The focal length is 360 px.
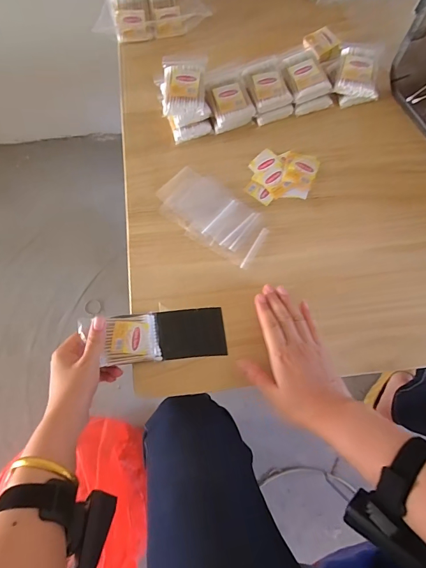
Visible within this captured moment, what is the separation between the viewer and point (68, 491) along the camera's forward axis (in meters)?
0.34

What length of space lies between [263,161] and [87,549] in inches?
19.98

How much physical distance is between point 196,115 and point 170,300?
26.7 cm

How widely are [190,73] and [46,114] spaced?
1365mm

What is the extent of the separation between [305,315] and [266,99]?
318mm

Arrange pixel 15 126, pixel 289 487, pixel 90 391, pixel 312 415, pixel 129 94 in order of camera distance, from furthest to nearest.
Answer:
pixel 15 126
pixel 289 487
pixel 129 94
pixel 90 391
pixel 312 415

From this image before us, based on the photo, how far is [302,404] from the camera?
39.0 centimetres

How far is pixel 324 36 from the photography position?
0.57 m

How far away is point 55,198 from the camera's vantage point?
3.639 feet

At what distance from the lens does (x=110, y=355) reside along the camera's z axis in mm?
455

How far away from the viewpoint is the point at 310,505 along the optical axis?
875 mm

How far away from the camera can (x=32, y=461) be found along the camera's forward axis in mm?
346

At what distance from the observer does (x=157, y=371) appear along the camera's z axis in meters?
0.47

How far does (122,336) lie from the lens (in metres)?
0.46

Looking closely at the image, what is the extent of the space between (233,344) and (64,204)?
2.793 ft

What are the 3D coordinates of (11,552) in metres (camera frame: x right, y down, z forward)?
(-0.150, 0.199, 0.271)

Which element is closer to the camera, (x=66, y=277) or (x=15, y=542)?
(x=15, y=542)

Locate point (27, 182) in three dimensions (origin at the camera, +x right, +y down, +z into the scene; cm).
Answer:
(-57.3, -31.5, 112.9)

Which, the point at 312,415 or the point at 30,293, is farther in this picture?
the point at 30,293

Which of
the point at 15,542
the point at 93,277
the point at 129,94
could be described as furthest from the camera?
the point at 93,277

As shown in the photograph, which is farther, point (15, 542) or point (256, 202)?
point (256, 202)

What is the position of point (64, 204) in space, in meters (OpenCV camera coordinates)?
(-0.447, -0.239, 1.100)

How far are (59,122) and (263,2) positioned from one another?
130.2 centimetres
